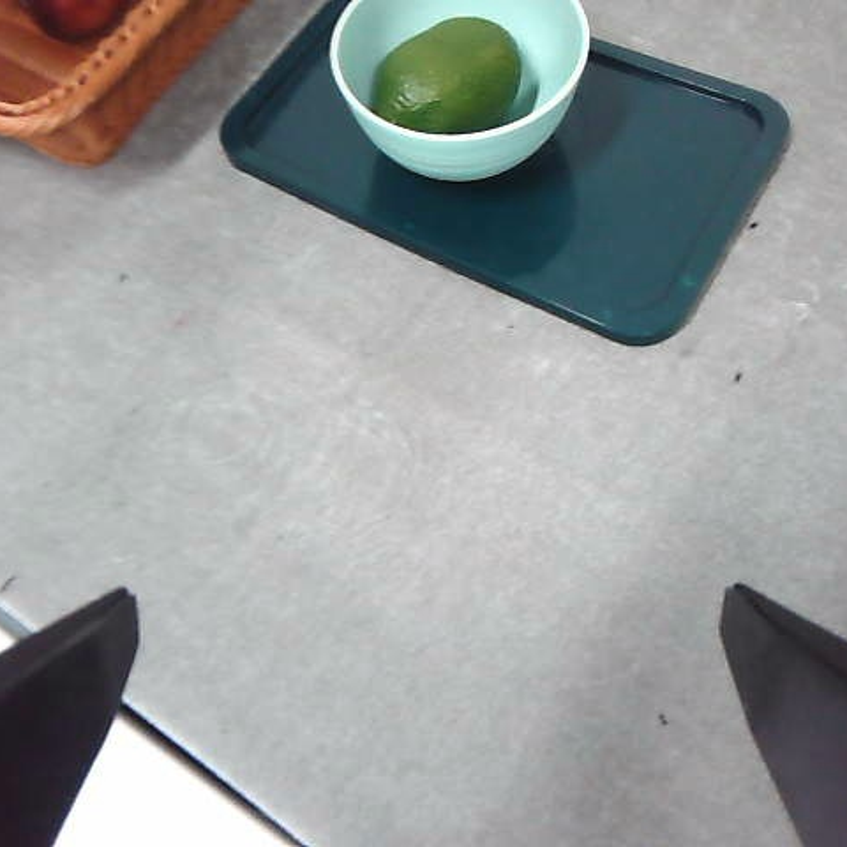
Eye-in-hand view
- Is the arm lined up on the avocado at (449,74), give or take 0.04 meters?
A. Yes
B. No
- B. No
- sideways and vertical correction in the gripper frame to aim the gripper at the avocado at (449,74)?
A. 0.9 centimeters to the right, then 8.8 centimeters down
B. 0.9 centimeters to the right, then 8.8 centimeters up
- B. 0.9 centimeters to the right, then 8.8 centimeters up
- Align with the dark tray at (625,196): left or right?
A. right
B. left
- A. right
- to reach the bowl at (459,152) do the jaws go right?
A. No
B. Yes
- B. Yes
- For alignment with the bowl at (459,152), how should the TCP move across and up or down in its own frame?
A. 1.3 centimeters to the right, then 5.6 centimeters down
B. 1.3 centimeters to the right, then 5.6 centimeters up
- B. 1.3 centimeters to the right, then 5.6 centimeters up
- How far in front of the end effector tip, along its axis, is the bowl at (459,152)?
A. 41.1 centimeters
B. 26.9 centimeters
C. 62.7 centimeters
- B. 26.9 centimeters
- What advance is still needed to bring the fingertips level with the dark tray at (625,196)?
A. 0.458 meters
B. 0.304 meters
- B. 0.304 meters
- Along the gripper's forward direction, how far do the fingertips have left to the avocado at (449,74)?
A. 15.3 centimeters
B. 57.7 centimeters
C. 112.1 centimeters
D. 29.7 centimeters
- D. 29.7 centimeters
